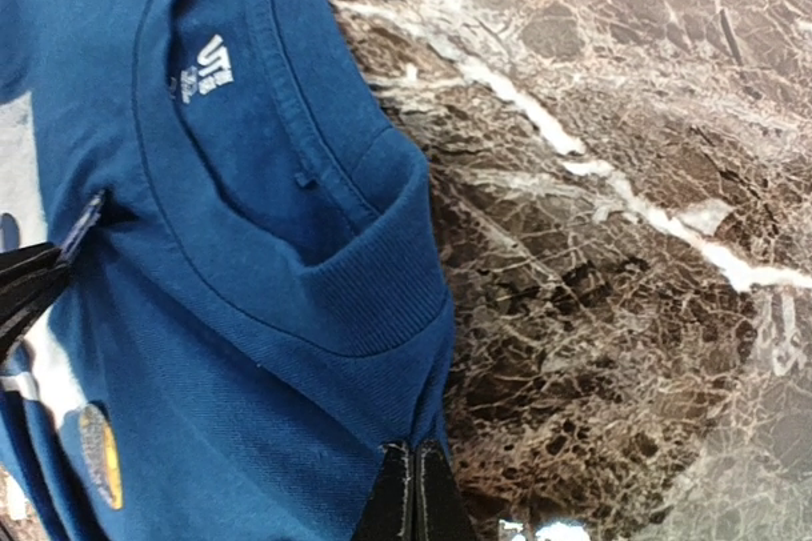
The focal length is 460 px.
Q: If the gold oval badge were nudged away from the picture's centre line, which way would it travel, right or left?
A: Left
Q: Reading the camera's view from left to right, is the gripper reached before the gold oval badge?
A: No
